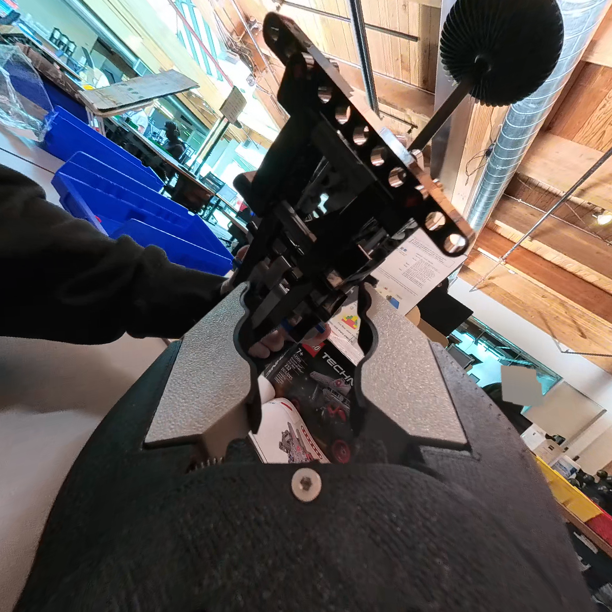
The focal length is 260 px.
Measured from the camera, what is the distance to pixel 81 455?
58mm

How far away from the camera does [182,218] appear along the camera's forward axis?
688mm

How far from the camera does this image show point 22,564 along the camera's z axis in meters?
0.140

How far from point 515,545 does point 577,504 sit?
210.6cm

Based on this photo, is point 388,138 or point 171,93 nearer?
point 388,138

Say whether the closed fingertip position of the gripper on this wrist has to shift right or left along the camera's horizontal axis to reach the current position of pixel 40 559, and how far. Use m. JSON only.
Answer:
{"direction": "left", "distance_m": 0.045}

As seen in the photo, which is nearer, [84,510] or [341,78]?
[84,510]

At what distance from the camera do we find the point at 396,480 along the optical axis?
0.050m

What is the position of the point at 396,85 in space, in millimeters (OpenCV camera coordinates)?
(1191, -2912, 3397)

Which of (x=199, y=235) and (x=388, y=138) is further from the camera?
(x=199, y=235)

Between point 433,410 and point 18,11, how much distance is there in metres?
6.180

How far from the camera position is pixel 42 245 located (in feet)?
0.593

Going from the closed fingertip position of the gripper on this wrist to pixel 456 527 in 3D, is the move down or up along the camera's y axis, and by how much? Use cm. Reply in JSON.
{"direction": "down", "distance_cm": 5.3}

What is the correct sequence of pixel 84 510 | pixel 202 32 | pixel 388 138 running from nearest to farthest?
pixel 84 510
pixel 388 138
pixel 202 32

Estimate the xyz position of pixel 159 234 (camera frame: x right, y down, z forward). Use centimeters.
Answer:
(-25.4, -12.4, 44.6)

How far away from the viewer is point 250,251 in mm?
144

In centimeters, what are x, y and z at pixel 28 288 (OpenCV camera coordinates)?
(-19.7, -1.2, 18.2)

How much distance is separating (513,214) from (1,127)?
16.380 ft

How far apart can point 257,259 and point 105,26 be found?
6.493 m

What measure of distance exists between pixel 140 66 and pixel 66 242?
6.272 metres

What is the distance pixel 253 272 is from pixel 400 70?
14.616 feet

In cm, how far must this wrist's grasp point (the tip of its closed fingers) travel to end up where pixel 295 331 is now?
3.0

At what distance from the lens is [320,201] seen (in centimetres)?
11.4

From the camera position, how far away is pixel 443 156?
301.4cm

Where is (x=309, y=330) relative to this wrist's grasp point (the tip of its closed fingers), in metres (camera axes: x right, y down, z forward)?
(0.002, 0.029, -0.002)

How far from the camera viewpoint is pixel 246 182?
120 mm

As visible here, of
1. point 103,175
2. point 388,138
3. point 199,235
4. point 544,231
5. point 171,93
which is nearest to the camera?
point 388,138
